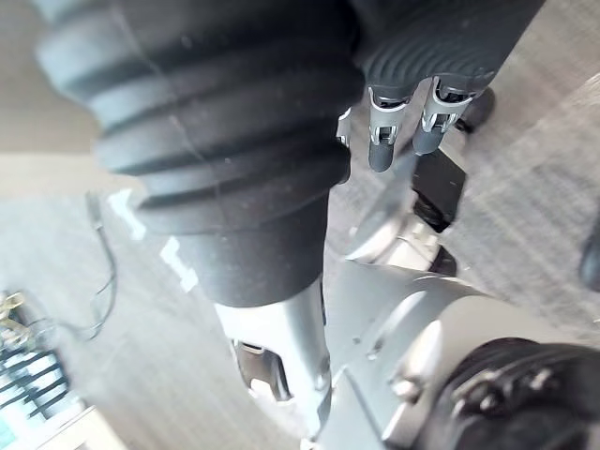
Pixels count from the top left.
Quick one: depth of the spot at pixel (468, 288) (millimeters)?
around 131 mm
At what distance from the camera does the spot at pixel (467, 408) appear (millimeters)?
around 99 mm
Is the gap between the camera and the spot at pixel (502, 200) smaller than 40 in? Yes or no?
yes
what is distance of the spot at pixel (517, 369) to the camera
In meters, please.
around 0.094 m
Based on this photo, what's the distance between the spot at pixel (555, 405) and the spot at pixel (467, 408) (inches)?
around 1.0 in
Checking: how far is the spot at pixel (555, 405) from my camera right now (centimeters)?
around 8.2 cm
